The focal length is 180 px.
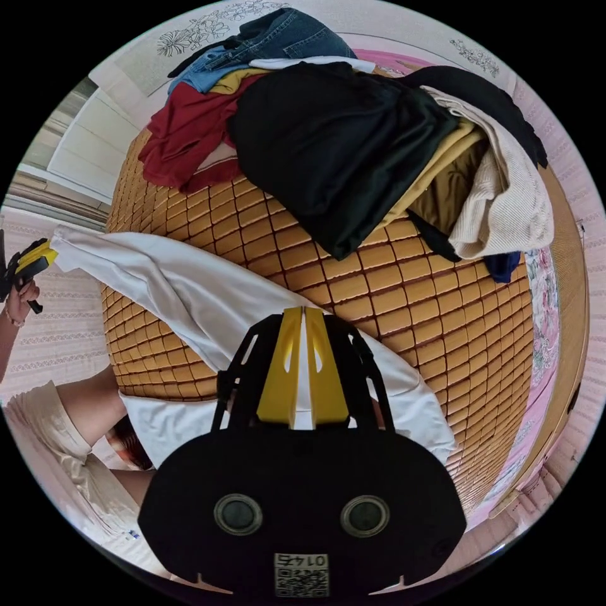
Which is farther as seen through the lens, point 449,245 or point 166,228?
point 166,228

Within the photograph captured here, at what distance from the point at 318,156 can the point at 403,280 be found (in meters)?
0.151

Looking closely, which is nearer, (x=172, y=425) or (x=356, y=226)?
(x=356, y=226)

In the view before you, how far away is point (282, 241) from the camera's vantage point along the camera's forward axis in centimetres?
19.3

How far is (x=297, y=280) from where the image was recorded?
19.0 centimetres

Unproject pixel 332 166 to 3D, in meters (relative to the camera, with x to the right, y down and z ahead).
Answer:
(0.024, -0.117, 0.117)

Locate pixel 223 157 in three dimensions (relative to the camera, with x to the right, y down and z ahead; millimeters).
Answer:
(-127, -240, 202)

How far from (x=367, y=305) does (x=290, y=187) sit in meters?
0.140

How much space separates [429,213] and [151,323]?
40.8 centimetres

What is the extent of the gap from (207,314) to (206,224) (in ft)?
0.413

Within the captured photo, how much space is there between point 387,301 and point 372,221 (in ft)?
0.283

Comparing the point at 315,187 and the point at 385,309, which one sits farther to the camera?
the point at 385,309

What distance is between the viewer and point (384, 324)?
18.1cm

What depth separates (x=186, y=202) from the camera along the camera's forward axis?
212 mm

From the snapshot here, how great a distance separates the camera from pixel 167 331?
0.212 meters

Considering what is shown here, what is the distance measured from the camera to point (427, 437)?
16.1cm

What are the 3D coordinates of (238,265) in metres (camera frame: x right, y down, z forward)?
(-0.075, -0.049, 0.191)

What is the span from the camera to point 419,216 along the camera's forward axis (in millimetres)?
159

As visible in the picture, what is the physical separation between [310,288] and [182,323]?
17.0 cm

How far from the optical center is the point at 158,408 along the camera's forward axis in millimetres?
213

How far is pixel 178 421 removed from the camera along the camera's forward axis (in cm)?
20.9
